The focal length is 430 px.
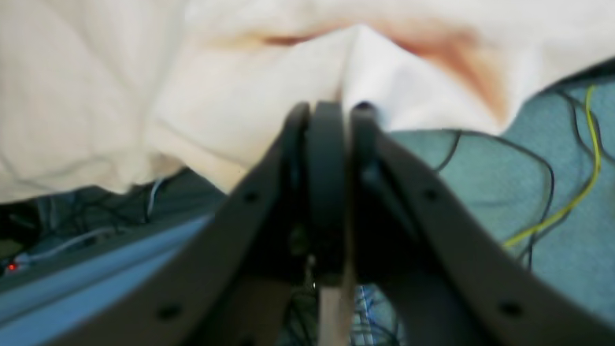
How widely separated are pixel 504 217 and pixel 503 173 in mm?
90

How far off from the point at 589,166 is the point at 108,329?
92.3 centimetres

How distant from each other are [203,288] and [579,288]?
962 millimetres

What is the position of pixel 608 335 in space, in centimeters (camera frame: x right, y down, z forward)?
(3.8, 2.0, 5.2)

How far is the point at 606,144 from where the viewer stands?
0.769 meters

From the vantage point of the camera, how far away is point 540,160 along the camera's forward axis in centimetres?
81.5

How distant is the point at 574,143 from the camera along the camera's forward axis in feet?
2.589

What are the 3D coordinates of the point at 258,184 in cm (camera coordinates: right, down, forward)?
(-1.0, 0.2, 8.9)

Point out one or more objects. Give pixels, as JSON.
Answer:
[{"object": "T-shirt", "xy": [73, 12]}]

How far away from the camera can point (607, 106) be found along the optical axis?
75.9 cm

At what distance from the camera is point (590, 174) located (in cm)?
78.7

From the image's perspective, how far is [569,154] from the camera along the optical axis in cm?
79.5

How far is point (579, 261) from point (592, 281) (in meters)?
0.046

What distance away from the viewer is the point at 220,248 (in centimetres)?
7.3

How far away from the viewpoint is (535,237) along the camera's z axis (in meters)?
0.837
